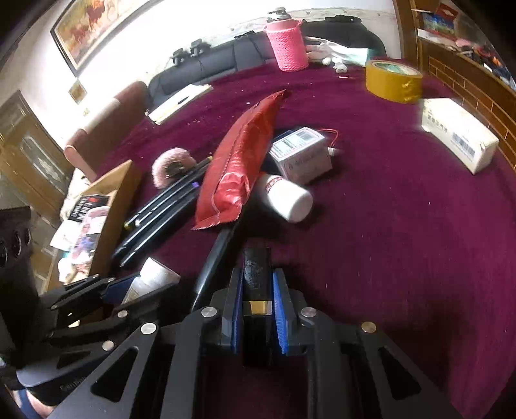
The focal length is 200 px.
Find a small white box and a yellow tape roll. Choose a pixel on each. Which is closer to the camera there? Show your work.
Small white box: pixel (302, 154), depth ≈ 16.1 cm
Yellow tape roll: pixel (392, 80), depth ≈ 19.3 cm
Comparison: 16.1 < 19.3
Closer to the camera: small white box
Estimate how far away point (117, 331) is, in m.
0.076
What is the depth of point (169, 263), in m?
0.185
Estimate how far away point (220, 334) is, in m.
0.068
